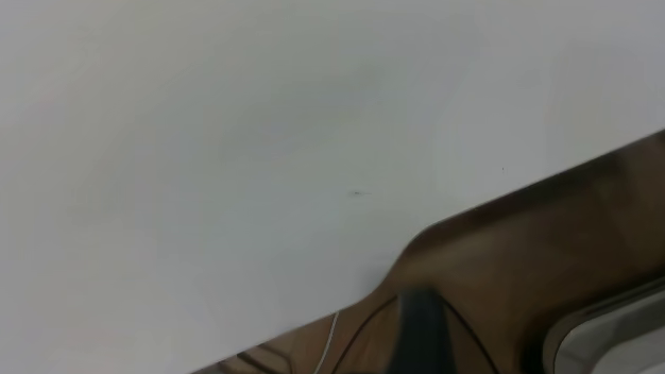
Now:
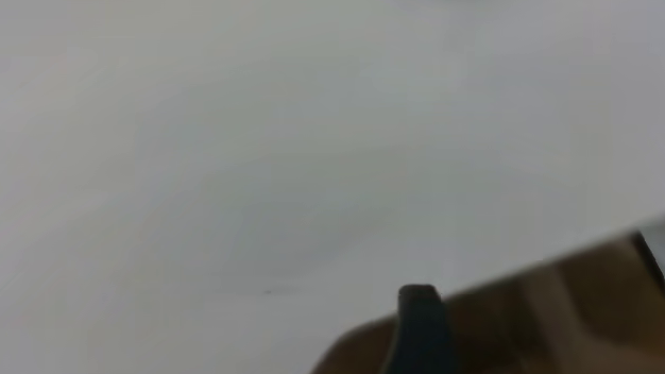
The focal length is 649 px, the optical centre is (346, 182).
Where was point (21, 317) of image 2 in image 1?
[94, 244]
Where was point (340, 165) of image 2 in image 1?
[389, 55]
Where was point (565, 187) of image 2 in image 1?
[645, 54]
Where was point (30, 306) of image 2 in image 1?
[100, 233]
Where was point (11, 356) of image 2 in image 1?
[92, 281]
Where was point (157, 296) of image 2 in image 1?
[220, 213]
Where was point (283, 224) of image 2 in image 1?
[335, 127]
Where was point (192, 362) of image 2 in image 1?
[264, 274]
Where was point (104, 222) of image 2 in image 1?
[154, 144]
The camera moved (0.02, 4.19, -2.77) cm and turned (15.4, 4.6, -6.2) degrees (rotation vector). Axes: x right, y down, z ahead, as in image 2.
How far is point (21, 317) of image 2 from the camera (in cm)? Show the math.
In image 1: (94, 244)
Lens distortion: small
Without the rotation = (94, 244) rotated by (-15.4, -4.6, 6.2) degrees = (-2, 401)
Shift in y = 401 - 317 = 84 px
Pixels from centre = 401 - 182 = 219 px
Depth = (focal length * move down - pixels from centre * move ahead) / shift = (649 * 4.19 - 219 * (-2.77)) / 84 = (2719.31 - (-606.63)) / 84 = 3325.94 / 84 = 39.6 cm
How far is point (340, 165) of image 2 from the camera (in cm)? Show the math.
In image 1: (389, 55)
Lens distortion: small
Without the rotation = (389, 55) rotated by (-15.4, -4.6, 6.2) degrees = (340, 233)
Shift in y = 233 - 165 = 68 px
Pixels from centre = 233 - 182 = 51 px
Depth = (focal length * move down - pixels from centre * move ahead) / shift = (649 * 4.19 - 51 * (-2.77)) / 68 = (2719.31 - (-141.27)) / 68 = 2860.58 / 68 = 42.1 cm
